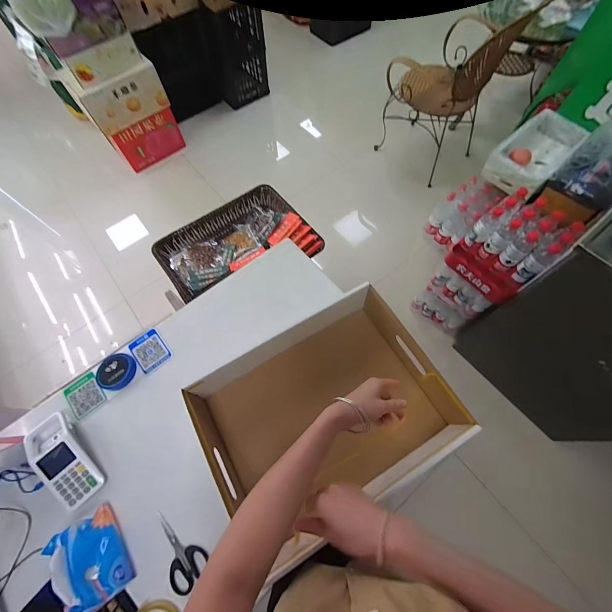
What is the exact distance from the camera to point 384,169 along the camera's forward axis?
73.56 inches

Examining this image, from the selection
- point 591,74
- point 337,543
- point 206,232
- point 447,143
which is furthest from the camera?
point 447,143

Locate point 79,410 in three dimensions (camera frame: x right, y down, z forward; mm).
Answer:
(-455, 211, 588)

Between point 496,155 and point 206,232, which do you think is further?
point 496,155

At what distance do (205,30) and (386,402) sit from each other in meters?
2.025

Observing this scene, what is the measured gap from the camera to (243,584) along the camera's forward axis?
0.284 meters

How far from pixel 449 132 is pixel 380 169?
0.429 meters

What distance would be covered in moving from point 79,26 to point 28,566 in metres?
1.688

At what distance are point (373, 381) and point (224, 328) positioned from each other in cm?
35.2

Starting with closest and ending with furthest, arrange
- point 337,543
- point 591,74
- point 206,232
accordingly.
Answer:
point 337,543, point 206,232, point 591,74

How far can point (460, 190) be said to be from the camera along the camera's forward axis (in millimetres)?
1381

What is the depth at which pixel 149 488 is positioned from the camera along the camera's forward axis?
21.28 inches

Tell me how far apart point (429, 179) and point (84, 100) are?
1745 mm

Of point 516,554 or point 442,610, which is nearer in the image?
point 442,610

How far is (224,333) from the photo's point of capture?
65.3cm

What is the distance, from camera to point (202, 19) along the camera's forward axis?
58.97 inches

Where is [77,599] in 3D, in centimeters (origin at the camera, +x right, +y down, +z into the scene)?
(-32.5, 41.8, 41.7)

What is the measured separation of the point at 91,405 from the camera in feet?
1.978

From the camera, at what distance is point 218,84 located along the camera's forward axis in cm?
174.3

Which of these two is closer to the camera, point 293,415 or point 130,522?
point 130,522

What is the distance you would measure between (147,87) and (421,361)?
178.1 centimetres

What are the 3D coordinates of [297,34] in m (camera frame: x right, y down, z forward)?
(-0.062, -1.889, 2.040)

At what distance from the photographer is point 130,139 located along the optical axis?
1552 millimetres
